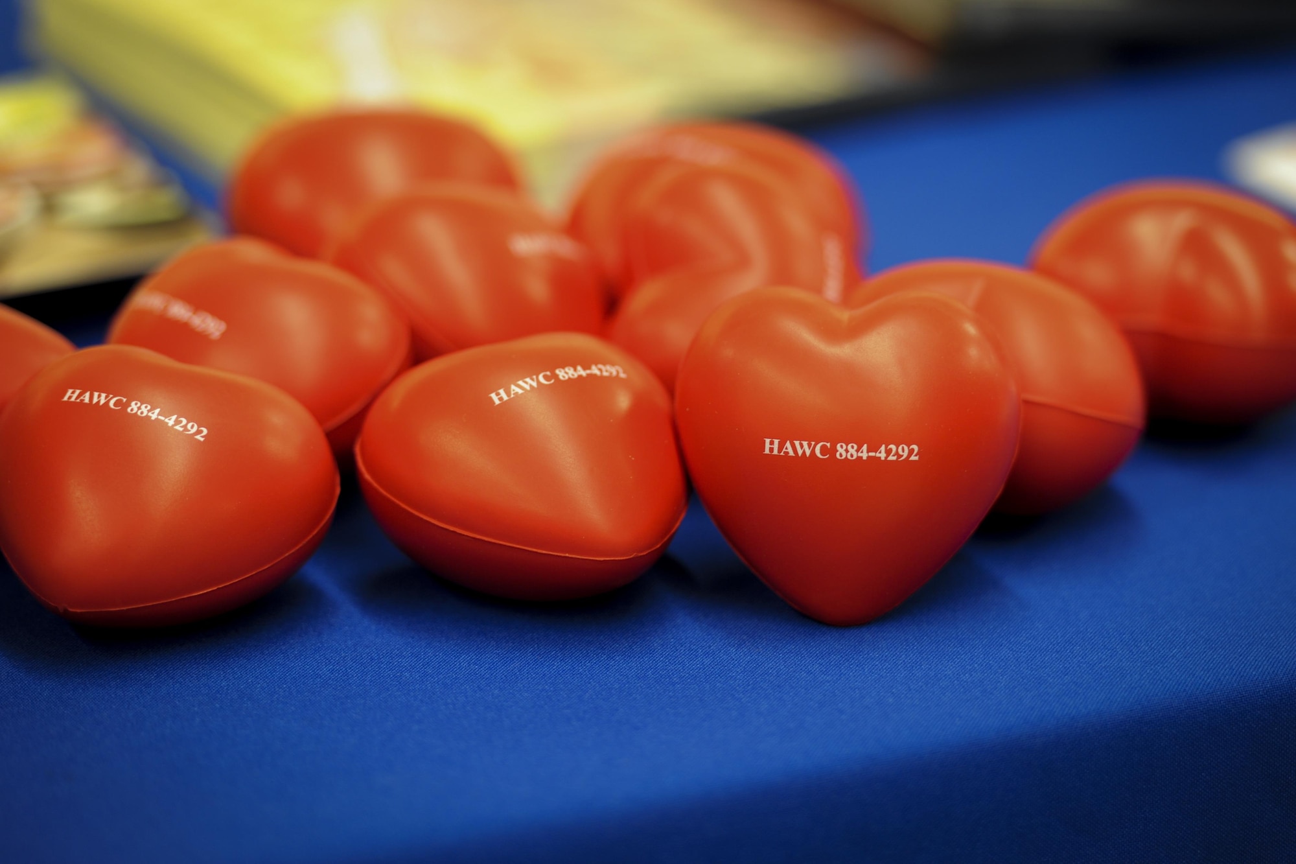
The distance from the camera to the heart-shaped foam toy at 846,441 is 414 millimeters.
The width across the heart-shaped foam toy at 846,441 works out to 71 millimeters.
